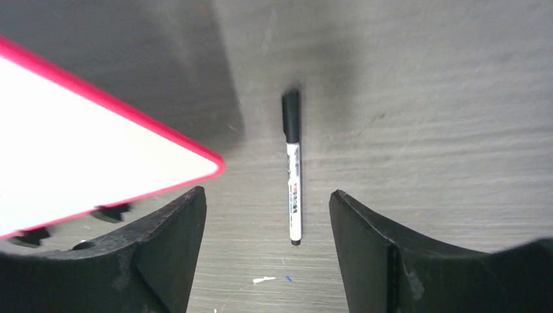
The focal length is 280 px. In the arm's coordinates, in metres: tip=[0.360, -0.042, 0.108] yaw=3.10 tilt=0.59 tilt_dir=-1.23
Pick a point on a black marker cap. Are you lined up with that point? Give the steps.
Black marker cap: pixel (291, 97)
Where the gripper would land: (295, 148)
Offset right in the image ≈ -0.004 m
Offset up in the image ≈ 0.041 m
Image right, in the arm's axes = (cos(yaw), sin(yaw)) = (cos(3.10), sin(3.10)) = (-0.999, 0.042)
Image up, in the arm's axes = (-sin(yaw), cos(yaw)) = (-0.042, -0.999)
Move = offset right · image right + offset up · image up = -0.004 · (-0.999, 0.042) + 0.041 · (-0.042, -0.999) = (0.002, -0.041) m
New position = tip + move = (0.360, -0.042) + (0.002, -0.041) = (0.362, -0.083) m
Distance to move = √(0.002² + (-0.041)²) = 0.041 m
Lined up (within 0.02 m)? 0.041 ≥ 0.02, so no
